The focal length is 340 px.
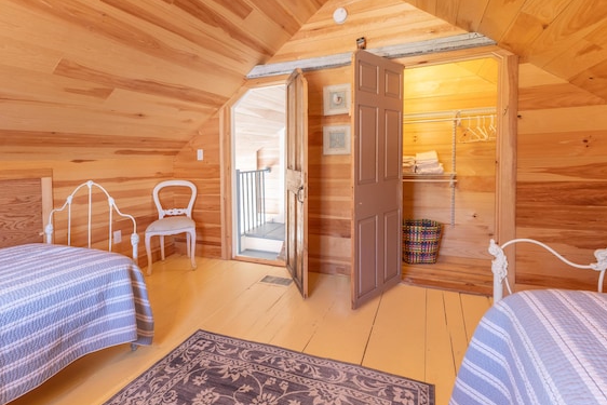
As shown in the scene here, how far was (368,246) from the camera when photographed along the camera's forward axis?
2757 millimetres

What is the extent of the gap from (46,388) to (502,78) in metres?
3.56

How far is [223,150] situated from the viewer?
146 inches

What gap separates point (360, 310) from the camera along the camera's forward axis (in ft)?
8.75

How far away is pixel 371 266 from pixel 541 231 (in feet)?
4.30

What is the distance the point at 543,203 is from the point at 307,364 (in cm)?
213

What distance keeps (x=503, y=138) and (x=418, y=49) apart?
39.3 inches

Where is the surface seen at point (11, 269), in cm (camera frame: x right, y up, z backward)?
(-148, -34, -169)

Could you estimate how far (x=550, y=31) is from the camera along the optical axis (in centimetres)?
194

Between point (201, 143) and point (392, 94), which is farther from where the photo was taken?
point (201, 143)

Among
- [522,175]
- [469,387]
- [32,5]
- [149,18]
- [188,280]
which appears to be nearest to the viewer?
[469,387]

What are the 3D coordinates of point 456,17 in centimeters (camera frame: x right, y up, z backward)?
(115, 139, -257)

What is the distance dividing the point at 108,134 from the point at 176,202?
1304 mm

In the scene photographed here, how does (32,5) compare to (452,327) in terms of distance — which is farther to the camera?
(452,327)

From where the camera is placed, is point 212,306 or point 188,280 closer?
point 212,306

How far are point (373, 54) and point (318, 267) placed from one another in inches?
80.9

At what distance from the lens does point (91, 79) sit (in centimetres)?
225

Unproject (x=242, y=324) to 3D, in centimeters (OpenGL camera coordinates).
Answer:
(-43, -86, -242)

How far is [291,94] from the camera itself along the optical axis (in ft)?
10.2

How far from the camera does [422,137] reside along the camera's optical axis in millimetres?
3835

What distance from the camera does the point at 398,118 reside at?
2999mm

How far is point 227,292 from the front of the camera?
9.78ft

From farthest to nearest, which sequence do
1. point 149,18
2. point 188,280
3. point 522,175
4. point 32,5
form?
1. point 188,280
2. point 522,175
3. point 149,18
4. point 32,5
